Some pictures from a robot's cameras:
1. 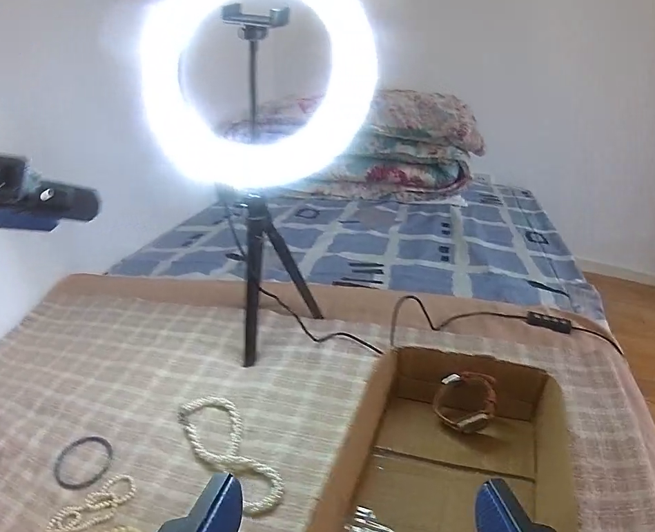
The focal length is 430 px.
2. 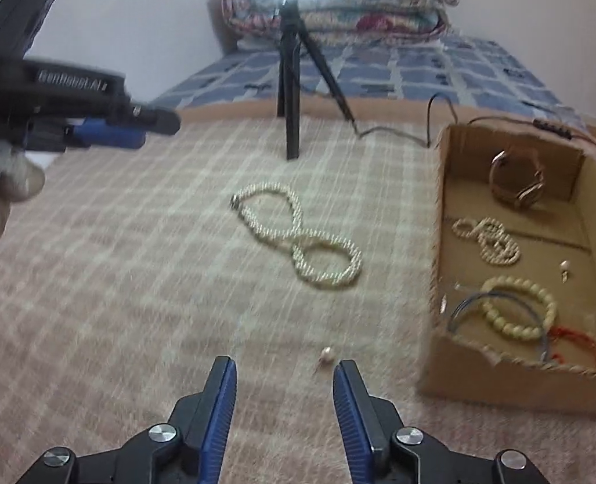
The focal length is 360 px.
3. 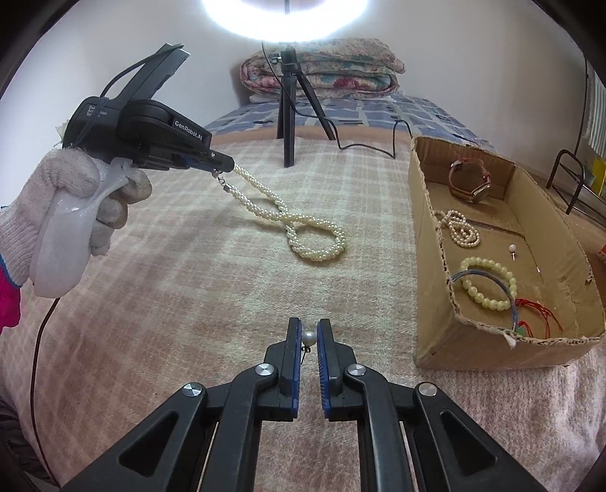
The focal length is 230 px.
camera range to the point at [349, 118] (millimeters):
592
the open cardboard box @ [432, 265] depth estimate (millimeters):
123
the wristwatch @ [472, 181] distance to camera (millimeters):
238
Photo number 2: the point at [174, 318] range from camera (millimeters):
255
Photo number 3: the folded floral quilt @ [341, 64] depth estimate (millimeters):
731
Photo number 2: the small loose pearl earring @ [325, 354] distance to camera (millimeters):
217
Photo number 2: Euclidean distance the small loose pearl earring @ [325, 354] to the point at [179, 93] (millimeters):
821
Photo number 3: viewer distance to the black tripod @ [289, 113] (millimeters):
306
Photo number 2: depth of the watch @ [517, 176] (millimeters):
315
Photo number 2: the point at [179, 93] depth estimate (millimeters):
824
